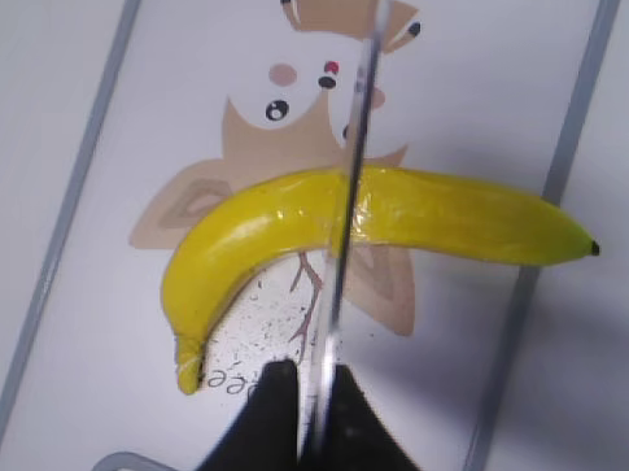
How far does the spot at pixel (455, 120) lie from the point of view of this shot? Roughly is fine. Approximately 29 centimetres.
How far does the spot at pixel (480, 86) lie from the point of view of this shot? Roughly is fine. Approximately 29 centimetres.
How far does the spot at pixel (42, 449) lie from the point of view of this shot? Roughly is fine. Approximately 32 centimetres.
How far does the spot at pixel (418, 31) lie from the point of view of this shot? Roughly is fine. Approximately 30 centimetres.
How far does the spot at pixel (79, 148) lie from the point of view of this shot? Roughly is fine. Approximately 32 centimetres.
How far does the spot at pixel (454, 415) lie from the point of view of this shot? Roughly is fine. Approximately 29 centimetres.
